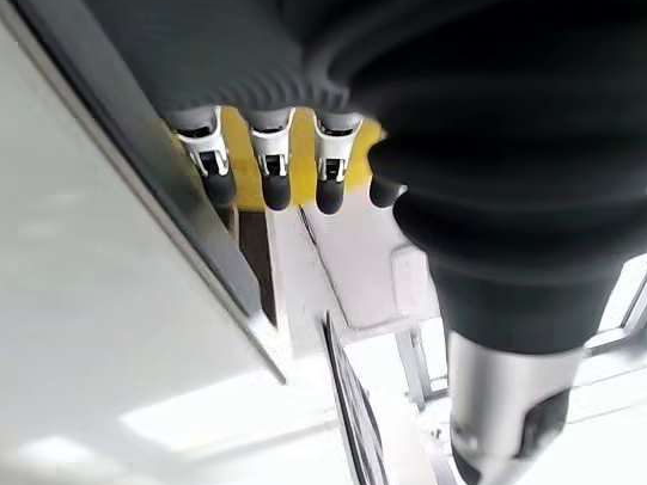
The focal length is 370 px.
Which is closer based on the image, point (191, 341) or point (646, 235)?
point (646, 235)

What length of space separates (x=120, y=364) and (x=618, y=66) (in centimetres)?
10.5

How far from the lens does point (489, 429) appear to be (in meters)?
0.079

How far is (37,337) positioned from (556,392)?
10.3 cm

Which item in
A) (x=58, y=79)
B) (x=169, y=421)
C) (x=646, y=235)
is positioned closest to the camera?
(x=646, y=235)

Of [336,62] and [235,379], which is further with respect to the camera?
[235,379]

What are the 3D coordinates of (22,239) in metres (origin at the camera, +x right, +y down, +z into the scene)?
(-0.054, 0.000, 0.068)

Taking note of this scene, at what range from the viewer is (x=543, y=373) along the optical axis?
71 mm

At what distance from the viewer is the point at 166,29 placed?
69mm

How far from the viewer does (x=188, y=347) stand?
0.100 m

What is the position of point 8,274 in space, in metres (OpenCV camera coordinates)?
(-0.056, 0.006, 0.068)

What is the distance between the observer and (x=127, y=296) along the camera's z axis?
0.279 ft

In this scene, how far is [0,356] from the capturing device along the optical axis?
0.069 metres

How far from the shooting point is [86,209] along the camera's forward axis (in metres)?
0.075

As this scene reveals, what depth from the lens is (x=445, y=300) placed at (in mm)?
74

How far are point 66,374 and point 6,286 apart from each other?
22mm

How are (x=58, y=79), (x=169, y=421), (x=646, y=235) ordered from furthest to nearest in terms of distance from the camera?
(x=169, y=421) > (x=58, y=79) > (x=646, y=235)

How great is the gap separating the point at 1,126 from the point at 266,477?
0.176 m

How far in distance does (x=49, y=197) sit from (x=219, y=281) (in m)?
0.041

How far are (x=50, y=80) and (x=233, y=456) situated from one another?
0.427 ft

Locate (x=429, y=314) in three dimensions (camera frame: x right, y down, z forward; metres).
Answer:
(0.288, 0.198, 0.997)

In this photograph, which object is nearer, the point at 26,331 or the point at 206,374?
the point at 26,331

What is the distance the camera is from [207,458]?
0.124m
